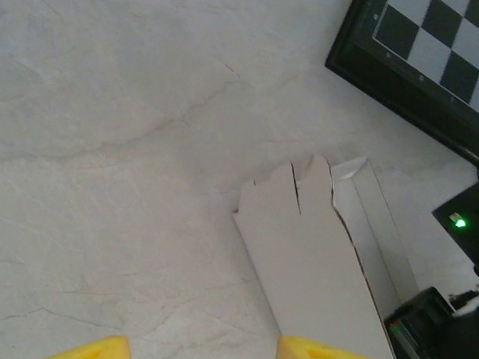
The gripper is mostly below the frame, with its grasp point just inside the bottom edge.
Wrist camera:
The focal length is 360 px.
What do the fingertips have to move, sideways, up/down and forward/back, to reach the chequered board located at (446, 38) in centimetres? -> 23.5 right, then 8.0 up, then 31.3 forward
